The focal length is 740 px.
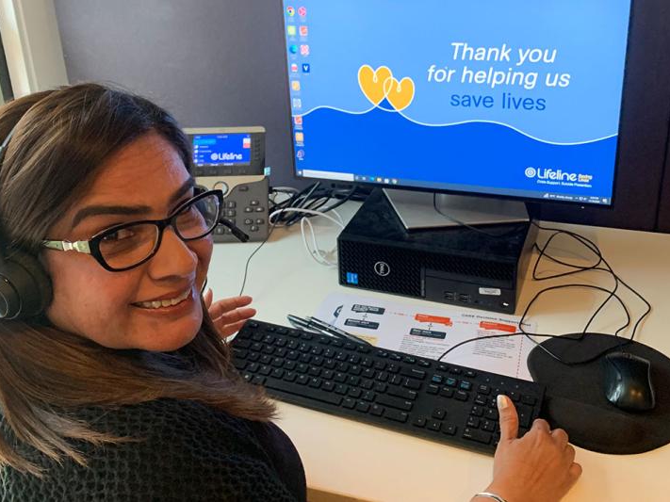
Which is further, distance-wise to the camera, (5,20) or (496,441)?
(5,20)

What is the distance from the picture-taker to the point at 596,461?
942 millimetres

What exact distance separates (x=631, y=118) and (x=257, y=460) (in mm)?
972

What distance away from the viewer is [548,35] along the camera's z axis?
1.16 metres

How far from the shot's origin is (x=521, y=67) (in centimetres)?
119

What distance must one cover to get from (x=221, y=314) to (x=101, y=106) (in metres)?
0.52

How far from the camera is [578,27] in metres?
1.14

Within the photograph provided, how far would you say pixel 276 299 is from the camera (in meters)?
1.31

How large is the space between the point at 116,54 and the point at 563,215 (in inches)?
41.7

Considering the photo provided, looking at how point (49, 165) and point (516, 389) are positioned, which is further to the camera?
point (516, 389)

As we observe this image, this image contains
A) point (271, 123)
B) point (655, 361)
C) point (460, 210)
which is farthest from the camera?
point (271, 123)

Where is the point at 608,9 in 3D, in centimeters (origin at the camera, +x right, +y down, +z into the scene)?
(41, -36, 111)

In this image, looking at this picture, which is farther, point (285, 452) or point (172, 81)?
point (172, 81)

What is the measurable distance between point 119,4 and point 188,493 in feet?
4.18

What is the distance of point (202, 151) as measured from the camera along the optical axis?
4.86ft

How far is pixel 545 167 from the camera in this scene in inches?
48.9

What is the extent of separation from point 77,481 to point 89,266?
0.21m

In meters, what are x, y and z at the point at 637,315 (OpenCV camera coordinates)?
(0.49, 0.11, 1.21)

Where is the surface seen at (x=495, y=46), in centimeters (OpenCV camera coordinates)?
(26, -33, 120)

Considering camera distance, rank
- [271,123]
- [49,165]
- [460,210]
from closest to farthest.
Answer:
[49,165]
[460,210]
[271,123]

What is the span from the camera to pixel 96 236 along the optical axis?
73 centimetres

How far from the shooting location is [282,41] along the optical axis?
1.55 meters

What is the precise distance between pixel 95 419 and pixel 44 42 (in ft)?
4.24
